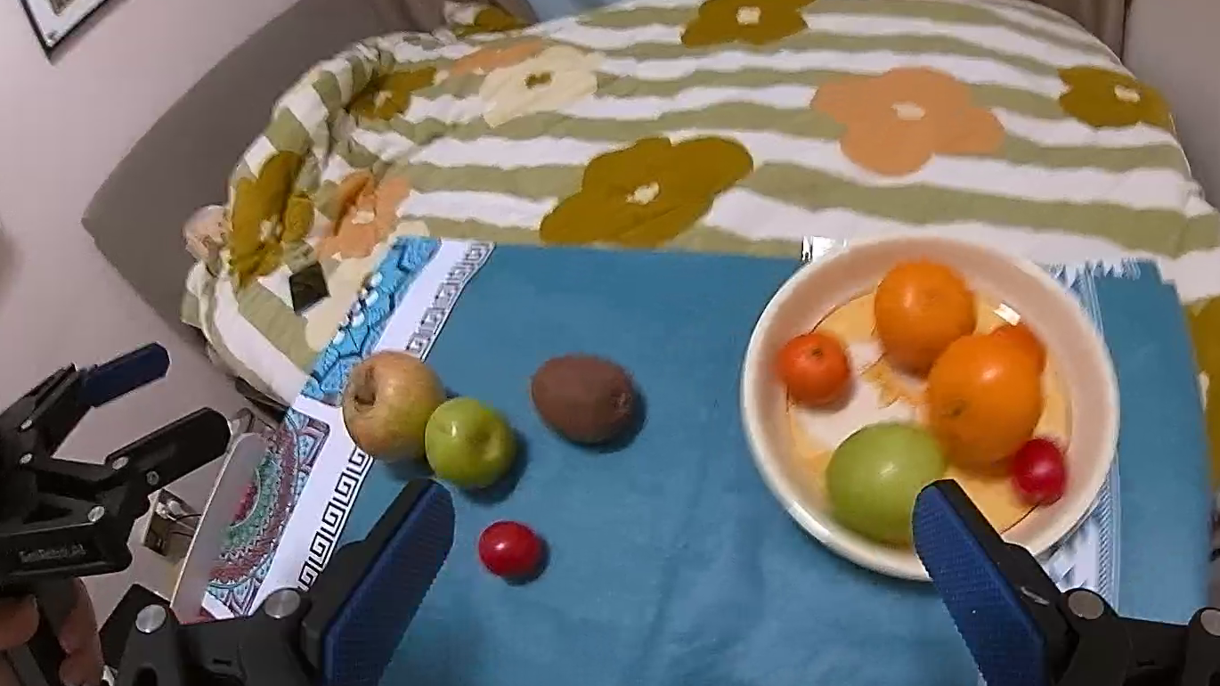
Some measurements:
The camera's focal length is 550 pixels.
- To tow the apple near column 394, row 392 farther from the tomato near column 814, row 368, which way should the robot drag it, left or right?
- Left.
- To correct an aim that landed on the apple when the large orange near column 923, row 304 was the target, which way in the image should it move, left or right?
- Right.
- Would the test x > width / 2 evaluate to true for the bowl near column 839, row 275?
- Yes.
